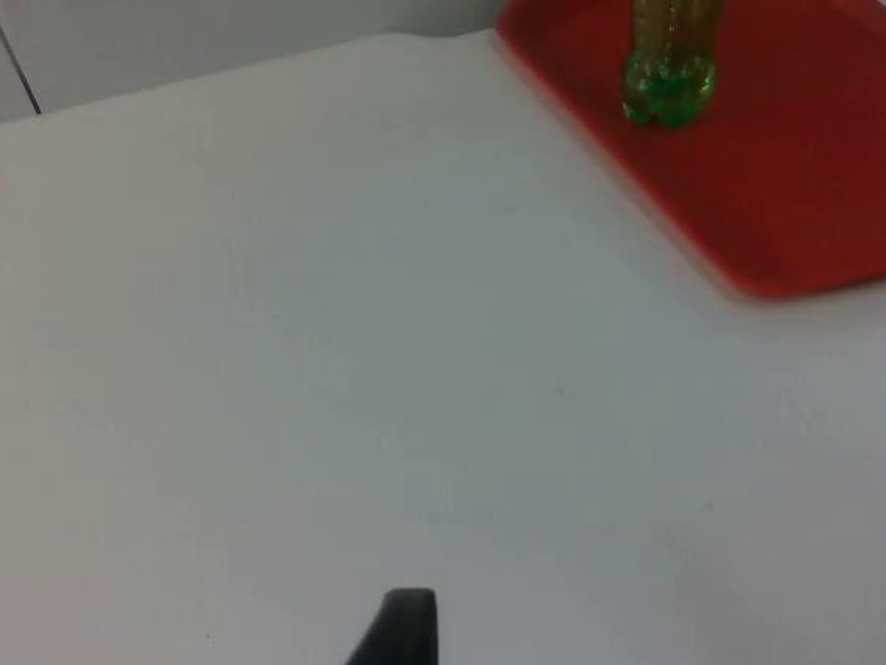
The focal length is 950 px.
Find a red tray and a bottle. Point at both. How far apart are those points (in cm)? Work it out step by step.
Red tray: at (807, 182), depth: about 59.7 cm
Bottle: at (668, 73), depth: about 61.9 cm
Difference in the image plane: about 11.0 cm
Depth difference = 61.9 - 59.7 = 2.2 cm
Total distance = sqrt(difference in the image plane^2 + depth difference^2) = sqrt(11.0^2 + 2.2^2) = 11.2 cm
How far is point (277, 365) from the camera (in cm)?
53.0
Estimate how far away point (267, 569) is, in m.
0.45
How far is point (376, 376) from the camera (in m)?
0.52
